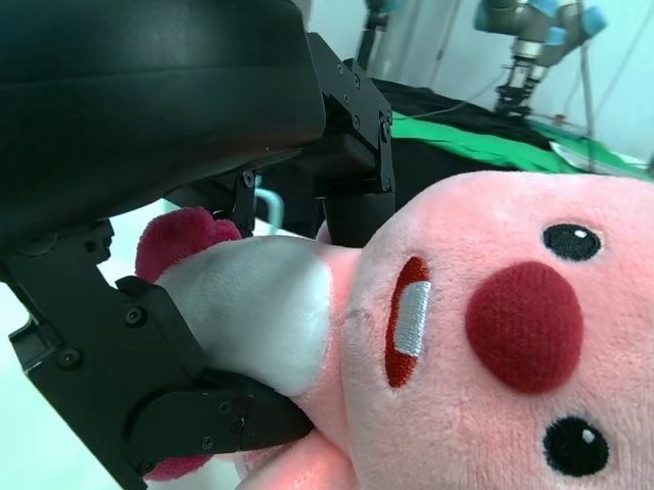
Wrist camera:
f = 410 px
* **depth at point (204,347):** 9.7 centimetres
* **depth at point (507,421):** 7.0 centimetres
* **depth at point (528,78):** 109.6 centimetres
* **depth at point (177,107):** 6.1 centimetres
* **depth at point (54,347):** 7.0 centimetres
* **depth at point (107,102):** 5.5 centimetres
